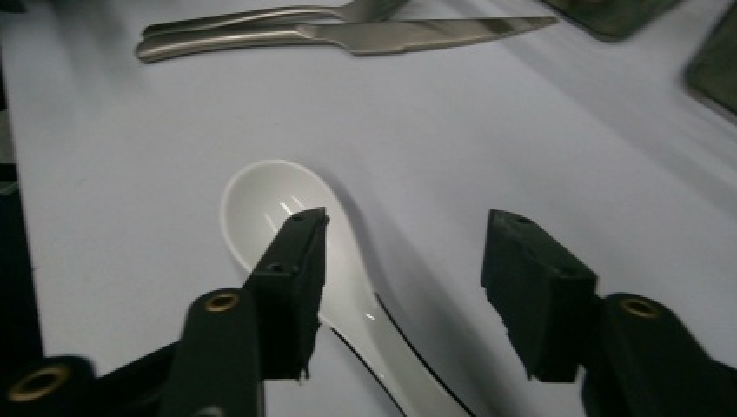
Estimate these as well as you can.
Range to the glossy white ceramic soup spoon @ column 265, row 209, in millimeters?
Depth: 159 mm.

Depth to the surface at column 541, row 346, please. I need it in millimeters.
The camera is 69 mm from the surface at column 541, row 346.

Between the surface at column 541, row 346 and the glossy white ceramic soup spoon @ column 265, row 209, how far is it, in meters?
Roughly 0.120 m.

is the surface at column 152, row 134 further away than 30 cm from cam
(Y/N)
N.

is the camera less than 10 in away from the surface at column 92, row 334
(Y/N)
Y.

